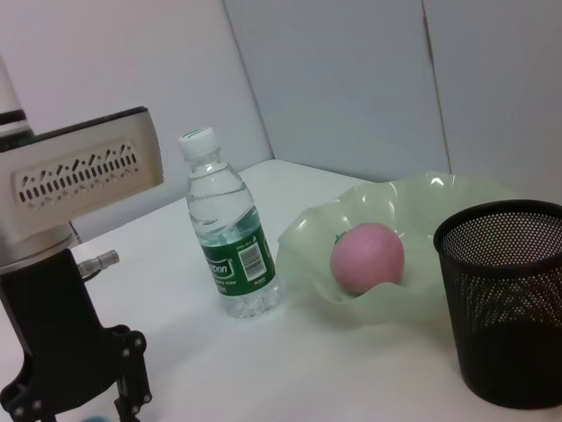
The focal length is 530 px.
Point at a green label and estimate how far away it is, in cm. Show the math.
Location: (241, 265)
Opposite edges: (213, 274), (270, 254)
Apparent size = √((270 − 213)² + (274 − 254)²) = 60 px
Physical size ≈ 5.5 cm
Depth = focal length × physical size / apparent size = 530 × 5.5 / 60 = 48.6 cm
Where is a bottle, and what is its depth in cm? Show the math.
Location: (223, 213)
Opposite edges: (194, 131), (258, 314)
Apparent size = √((258 − 194)² + (314 − 131)²) = 194 px
Physical size ≈ 17.7 cm
Depth = focal length × physical size / apparent size = 530 × 17.7 / 194 = 48.4 cm
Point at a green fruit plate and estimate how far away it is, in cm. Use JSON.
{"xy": [413, 206], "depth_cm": 54.4}
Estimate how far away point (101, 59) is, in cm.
78.6
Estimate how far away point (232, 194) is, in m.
0.461
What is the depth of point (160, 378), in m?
0.455
